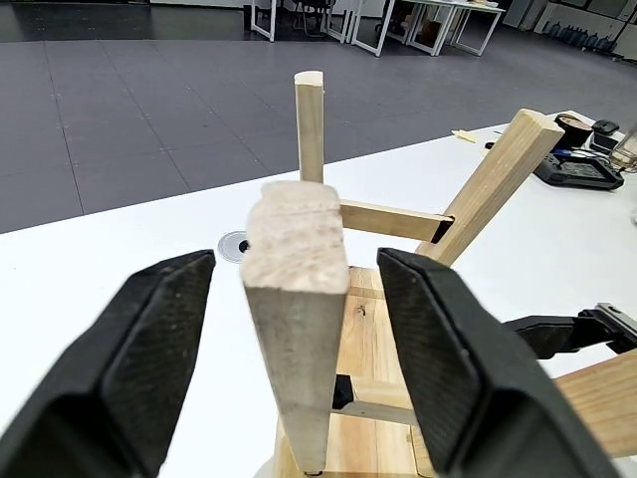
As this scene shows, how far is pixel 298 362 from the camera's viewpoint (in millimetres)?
84

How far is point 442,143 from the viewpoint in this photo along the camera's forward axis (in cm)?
69.5

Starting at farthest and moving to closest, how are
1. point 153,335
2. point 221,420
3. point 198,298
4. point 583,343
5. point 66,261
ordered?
point 66,261
point 221,420
point 583,343
point 198,298
point 153,335

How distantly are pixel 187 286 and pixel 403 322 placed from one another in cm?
6.0

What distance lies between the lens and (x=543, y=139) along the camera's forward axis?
16.1 centimetres

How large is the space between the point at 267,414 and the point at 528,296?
353 mm

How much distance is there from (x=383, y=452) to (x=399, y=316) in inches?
7.54

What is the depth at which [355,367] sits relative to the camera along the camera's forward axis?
241 mm

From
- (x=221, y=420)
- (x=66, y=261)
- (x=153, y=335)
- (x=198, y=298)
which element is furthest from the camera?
(x=66, y=261)

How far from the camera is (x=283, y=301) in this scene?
2.63 inches

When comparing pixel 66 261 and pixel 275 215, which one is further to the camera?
pixel 66 261

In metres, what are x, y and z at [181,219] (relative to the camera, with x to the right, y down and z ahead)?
(-0.174, -0.040, 0.393)

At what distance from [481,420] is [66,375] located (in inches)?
2.91

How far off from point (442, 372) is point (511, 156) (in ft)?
0.534

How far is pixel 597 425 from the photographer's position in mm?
125

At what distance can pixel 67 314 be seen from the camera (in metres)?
0.280

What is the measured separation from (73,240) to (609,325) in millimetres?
472

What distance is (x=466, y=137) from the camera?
741 millimetres

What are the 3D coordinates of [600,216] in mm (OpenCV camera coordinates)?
(537, -63, 565)

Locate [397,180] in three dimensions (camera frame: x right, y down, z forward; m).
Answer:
(0.151, -0.128, 0.550)

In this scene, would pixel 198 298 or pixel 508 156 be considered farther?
pixel 508 156

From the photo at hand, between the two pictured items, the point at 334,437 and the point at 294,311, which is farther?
the point at 334,437

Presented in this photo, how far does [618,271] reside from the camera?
17.90 inches
